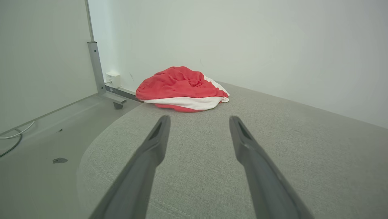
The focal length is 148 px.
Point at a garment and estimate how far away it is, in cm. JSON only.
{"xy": [182, 88], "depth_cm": 38.7}
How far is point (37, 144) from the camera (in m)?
0.62
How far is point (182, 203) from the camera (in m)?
0.20
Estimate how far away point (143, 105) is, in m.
0.38
